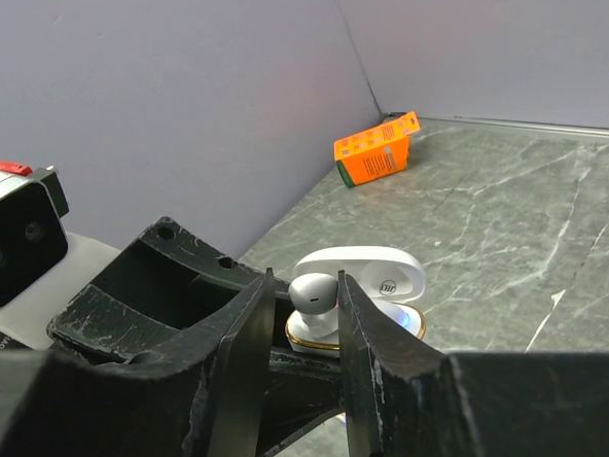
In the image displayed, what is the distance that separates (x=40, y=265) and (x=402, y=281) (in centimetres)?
15.2

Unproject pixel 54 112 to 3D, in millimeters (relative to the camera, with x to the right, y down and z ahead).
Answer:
(-348, -161, 572)

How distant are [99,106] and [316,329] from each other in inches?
23.03

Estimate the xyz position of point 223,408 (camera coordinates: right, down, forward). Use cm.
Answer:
(-1.5, 3.3, 7.5)

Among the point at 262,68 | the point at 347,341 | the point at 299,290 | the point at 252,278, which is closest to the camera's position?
the point at 347,341

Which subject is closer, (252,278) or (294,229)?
(252,278)

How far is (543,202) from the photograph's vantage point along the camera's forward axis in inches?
21.94

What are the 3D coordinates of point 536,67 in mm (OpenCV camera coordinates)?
(372, -258, 633)

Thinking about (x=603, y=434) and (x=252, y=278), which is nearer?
(x=603, y=434)

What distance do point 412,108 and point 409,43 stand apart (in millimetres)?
153

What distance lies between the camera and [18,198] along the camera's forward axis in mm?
162

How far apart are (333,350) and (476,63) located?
2.321ft

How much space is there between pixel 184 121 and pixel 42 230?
21.63 inches

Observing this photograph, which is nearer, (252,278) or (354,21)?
(252,278)

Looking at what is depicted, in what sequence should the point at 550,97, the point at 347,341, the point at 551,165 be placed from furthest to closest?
the point at 550,97
the point at 551,165
the point at 347,341

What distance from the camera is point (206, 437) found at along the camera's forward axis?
0.064 metres

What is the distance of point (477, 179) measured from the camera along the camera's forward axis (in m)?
0.649

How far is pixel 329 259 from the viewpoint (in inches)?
6.20

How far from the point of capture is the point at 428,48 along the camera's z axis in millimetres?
746

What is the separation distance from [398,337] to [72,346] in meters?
0.127

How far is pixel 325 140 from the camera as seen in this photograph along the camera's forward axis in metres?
0.884

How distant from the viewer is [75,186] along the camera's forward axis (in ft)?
2.006

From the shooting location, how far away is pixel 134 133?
642mm
